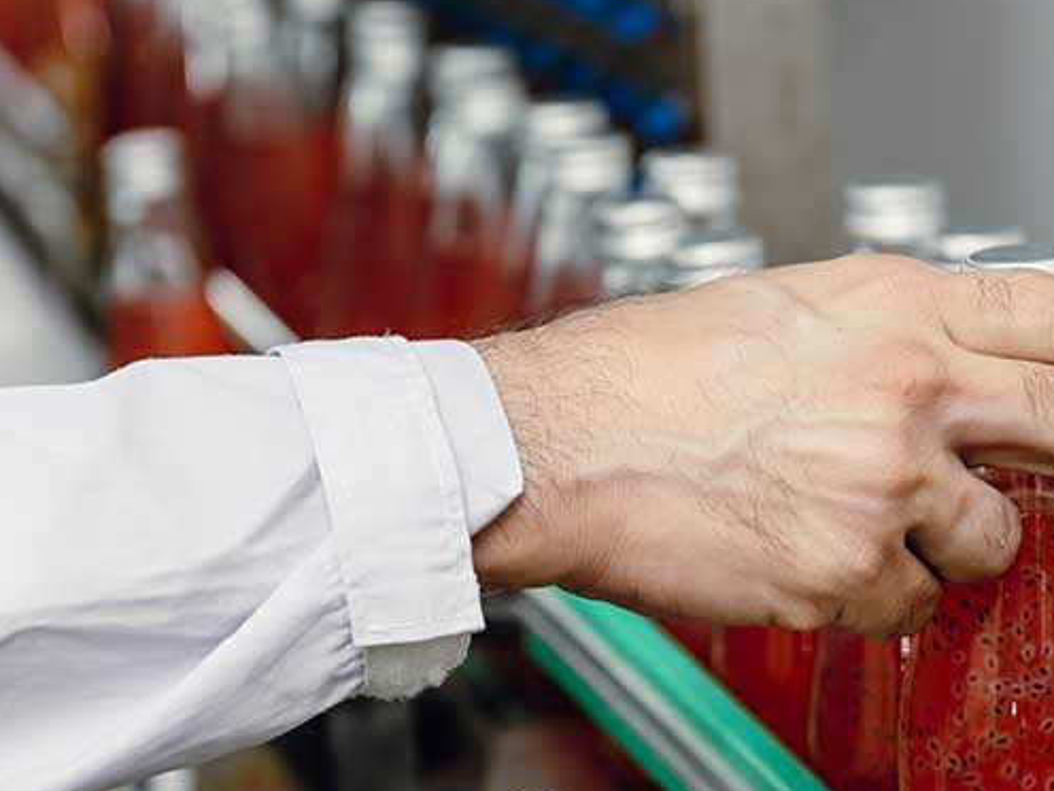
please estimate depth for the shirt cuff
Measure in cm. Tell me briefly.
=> Its depth is about 116.3cm.
